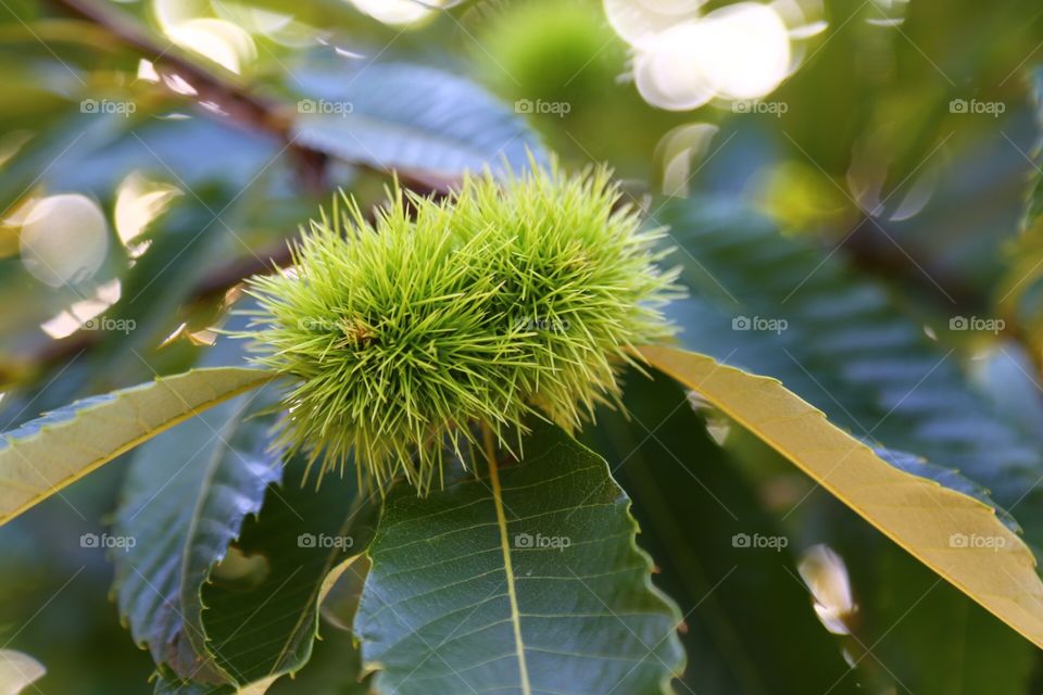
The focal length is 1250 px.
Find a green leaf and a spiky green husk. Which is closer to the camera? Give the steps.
Green leaf: pixel (189, 526), depth: about 26.7 cm
Spiky green husk: pixel (457, 318), depth: about 22.8 cm
Comparison: 22.8 < 26.7
Closer to the camera: spiky green husk
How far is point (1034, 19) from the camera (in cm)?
35.2
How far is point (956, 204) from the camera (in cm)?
38.4
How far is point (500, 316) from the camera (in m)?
0.232
